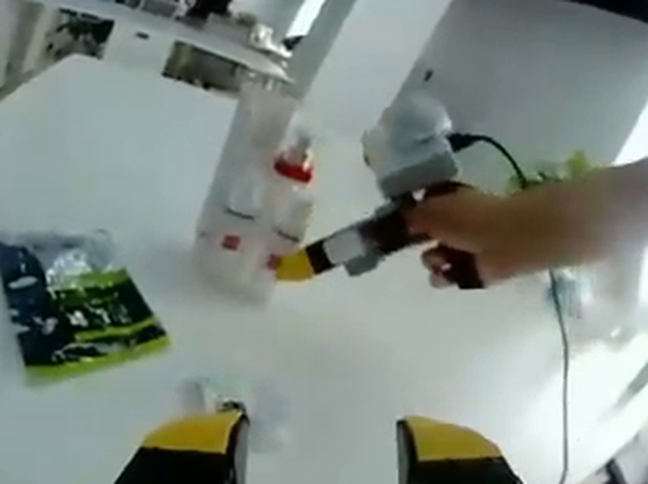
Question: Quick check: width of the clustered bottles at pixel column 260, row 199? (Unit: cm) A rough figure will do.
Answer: 9 cm

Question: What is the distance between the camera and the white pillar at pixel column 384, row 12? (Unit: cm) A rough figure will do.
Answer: 248 cm

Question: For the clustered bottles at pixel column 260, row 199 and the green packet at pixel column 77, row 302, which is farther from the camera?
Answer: The clustered bottles

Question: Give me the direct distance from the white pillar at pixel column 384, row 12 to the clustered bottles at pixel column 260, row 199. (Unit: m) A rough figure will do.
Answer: 2.69 m

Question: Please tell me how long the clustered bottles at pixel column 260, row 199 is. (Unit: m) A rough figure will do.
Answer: 0.19 m

